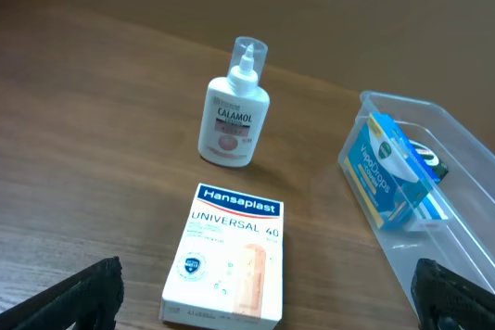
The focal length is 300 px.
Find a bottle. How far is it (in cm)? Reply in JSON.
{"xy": [236, 100], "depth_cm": 28.7}
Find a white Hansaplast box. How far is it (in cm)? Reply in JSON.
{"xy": [222, 295], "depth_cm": 20.3}
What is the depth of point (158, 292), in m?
0.229
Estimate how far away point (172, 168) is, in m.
0.325
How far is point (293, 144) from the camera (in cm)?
42.0
